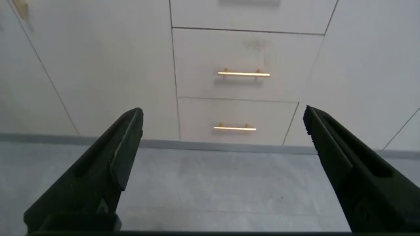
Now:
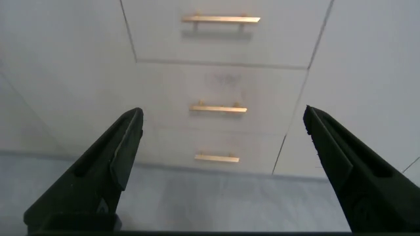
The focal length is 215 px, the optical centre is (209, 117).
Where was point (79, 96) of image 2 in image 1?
[112, 64]
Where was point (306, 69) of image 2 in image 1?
[323, 34]
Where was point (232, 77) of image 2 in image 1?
[258, 42]
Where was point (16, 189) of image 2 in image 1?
[31, 170]
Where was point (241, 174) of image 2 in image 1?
[254, 146]
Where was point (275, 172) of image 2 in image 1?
[286, 143]
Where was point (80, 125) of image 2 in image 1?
[105, 98]
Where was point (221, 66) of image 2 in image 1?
[250, 32]
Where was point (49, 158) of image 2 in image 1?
[62, 141]
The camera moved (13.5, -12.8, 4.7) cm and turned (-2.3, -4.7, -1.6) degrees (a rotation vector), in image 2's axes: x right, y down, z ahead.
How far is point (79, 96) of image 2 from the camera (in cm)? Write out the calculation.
In image 1: (112, 64)
Lens distortion: small
With the camera's turn undone = (112, 64) rotated by (2.3, 4.7, 1.6) degrees = (133, 54)
Disparity in x = 133 - 79 = 54 px
Pixels from centre = 133 - 209 = -76 px
Depth = (focal length × move right - pixels from centre × move ahead) / disparity = (215 × 13.5 - (-76) × 4.7) / 54 = (2902.5 - (-357.2)) / 54 = 3259.7 / 54 = 60.4 cm
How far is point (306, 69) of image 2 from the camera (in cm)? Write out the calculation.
In image 1: (323, 34)
Lens distortion: small
With the camera's turn undone = (323, 34) rotated by (2.3, 4.7, 1.6) degrees = (351, 23)
Disparity in y = 23 - 69 = -46 px
Pixels from centre = 23 - 117 = -94 px
Depth = (focal length × move down - pixels from centre × move ahead) / disparity = (215 × (-12.8) - (-94) × 4.7) / (-46) = (-2752 - (-441.8)) / (-46) = -2310.2 / (-46) = 50.2 cm
